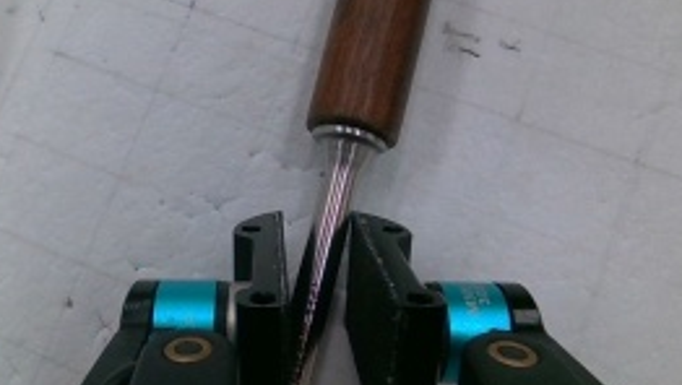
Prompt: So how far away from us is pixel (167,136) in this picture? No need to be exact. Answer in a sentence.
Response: Seen from the camera, pixel (167,136) lies at a depth of 11 cm.

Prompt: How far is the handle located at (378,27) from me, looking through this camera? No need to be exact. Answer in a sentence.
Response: In this image, the depth of the handle located at (378,27) is roughly 11 cm.

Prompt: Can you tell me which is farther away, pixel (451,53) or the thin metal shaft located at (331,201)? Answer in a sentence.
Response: Between pixel (451,53) and the thin metal shaft located at (331,201), the more distant from the lens is pixel (451,53).

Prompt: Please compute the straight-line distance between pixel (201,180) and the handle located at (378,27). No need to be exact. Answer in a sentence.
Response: Between pixel (201,180) and the handle located at (378,27), the distance is 4 cm.

